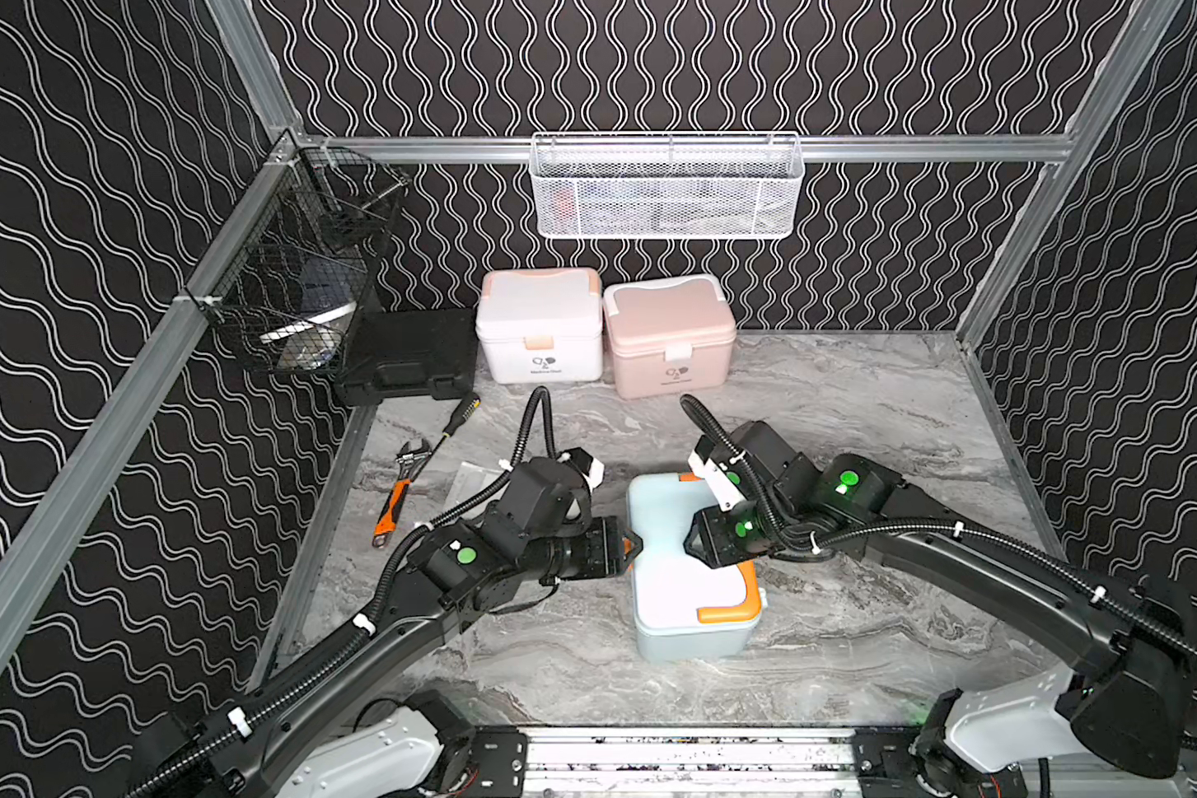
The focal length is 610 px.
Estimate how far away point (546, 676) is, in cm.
83.1
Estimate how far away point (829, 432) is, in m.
1.086
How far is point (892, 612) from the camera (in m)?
0.884
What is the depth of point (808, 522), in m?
0.535
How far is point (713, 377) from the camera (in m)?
1.110
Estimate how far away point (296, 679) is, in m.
0.437
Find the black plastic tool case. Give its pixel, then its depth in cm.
(395, 355), 113.2 cm
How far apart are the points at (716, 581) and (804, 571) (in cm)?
23.1
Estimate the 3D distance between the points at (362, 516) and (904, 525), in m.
0.829
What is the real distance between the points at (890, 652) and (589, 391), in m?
0.641
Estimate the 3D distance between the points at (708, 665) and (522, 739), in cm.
25.8
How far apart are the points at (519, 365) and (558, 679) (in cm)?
52.9
